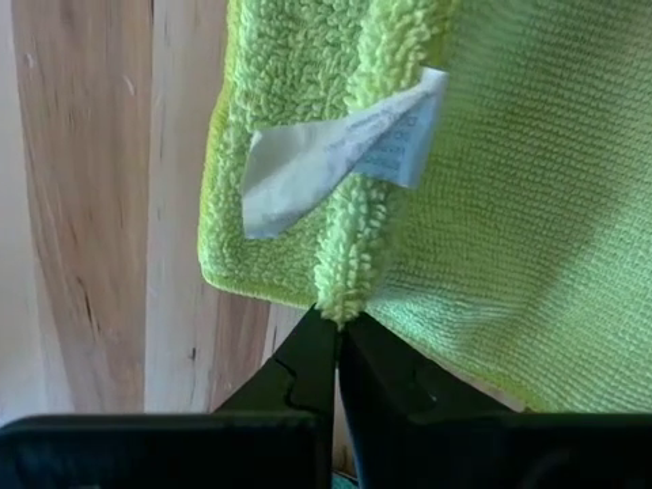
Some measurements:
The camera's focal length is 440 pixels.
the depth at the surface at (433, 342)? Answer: Around 5.0 inches
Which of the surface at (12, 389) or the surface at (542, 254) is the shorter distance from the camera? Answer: The surface at (542, 254)
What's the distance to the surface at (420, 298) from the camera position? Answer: Around 4.8 inches
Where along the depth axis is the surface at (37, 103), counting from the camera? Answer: Around 5.0 inches
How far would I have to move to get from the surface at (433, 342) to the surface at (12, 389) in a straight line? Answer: Around 6.6 inches
